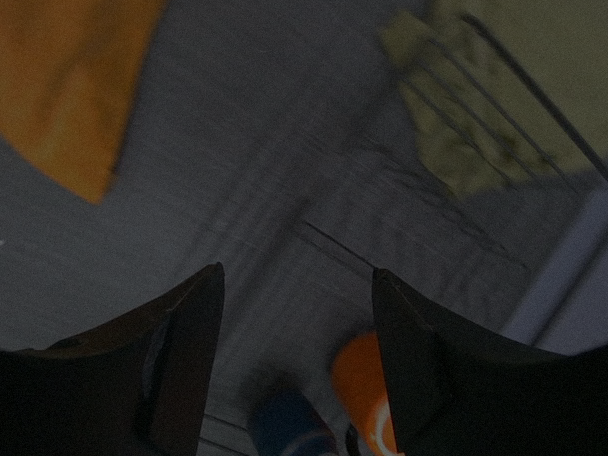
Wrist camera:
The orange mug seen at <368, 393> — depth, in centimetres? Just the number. 33.3
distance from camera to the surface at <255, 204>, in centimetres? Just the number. 35.9
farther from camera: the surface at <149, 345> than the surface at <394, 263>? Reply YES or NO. NO
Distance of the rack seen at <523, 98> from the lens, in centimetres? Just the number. 37.6
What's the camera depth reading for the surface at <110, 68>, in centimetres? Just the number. 26.9
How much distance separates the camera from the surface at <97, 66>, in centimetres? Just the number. 25.9
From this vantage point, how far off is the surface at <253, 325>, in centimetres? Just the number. 38.5
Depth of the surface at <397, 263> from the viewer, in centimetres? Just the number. 41.7
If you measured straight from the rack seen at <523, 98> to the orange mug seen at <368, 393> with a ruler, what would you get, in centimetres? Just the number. 31.2
